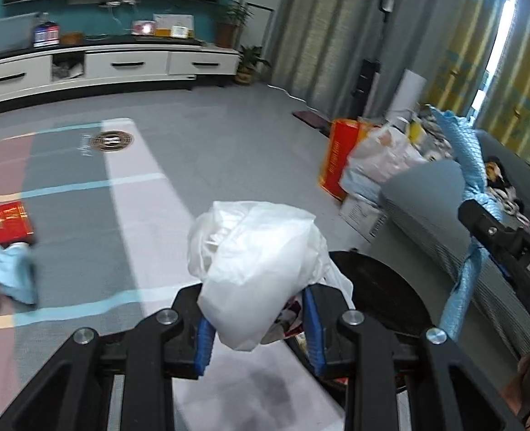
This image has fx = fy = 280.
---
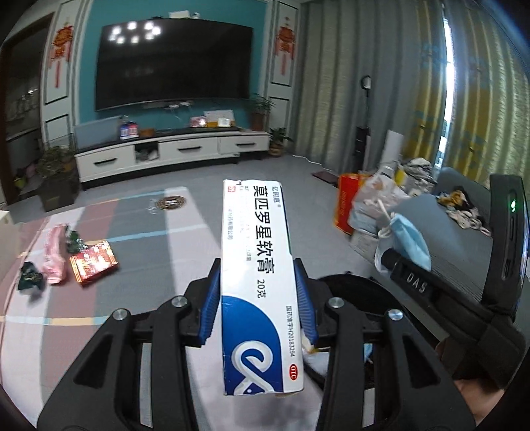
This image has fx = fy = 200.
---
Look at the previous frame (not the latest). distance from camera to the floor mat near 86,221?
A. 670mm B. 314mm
B

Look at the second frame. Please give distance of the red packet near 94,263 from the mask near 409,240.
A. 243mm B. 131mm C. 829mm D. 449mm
D

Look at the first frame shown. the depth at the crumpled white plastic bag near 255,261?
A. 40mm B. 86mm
B

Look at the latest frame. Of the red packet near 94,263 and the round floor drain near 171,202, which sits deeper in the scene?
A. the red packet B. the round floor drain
B

